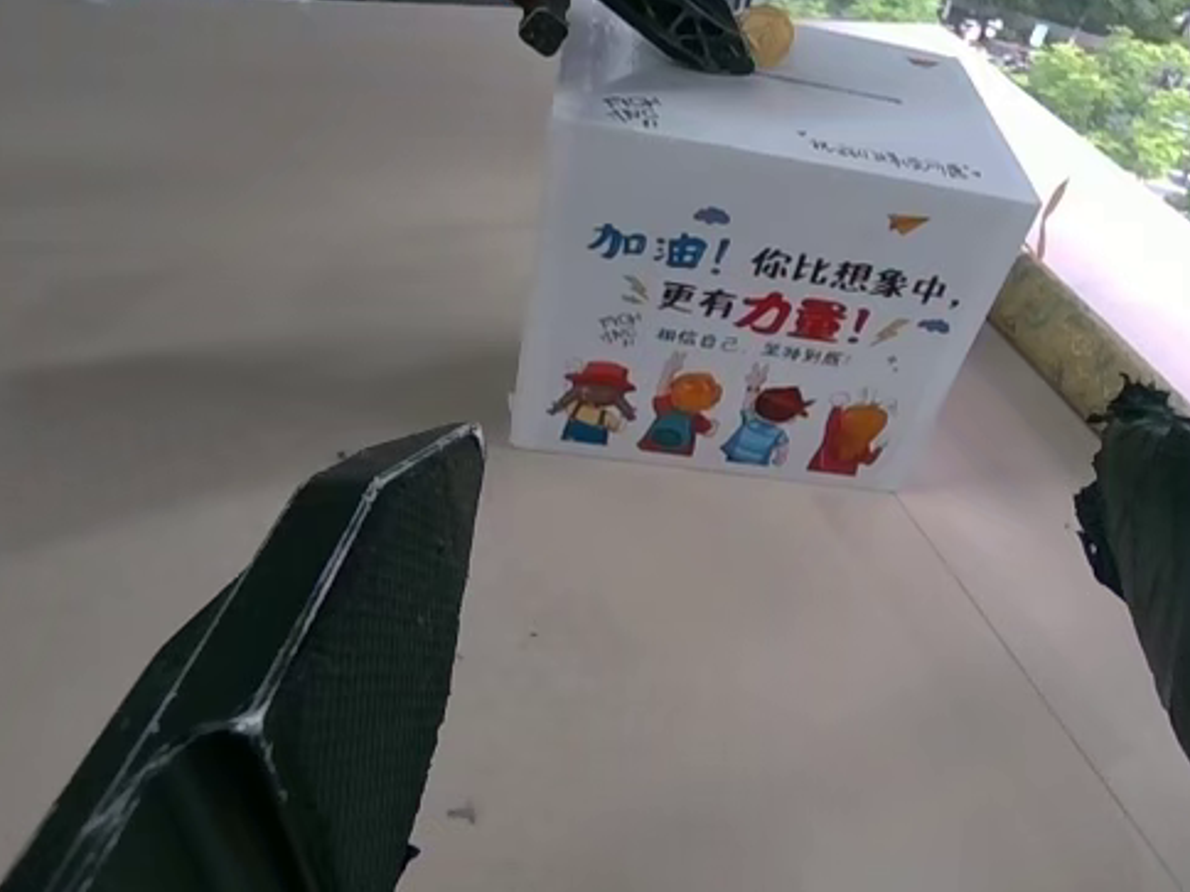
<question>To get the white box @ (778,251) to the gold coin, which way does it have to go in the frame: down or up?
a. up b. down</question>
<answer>a</answer>
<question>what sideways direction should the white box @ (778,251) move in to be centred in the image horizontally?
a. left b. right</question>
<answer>a</answer>
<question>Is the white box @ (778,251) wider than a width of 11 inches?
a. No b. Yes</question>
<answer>a</answer>
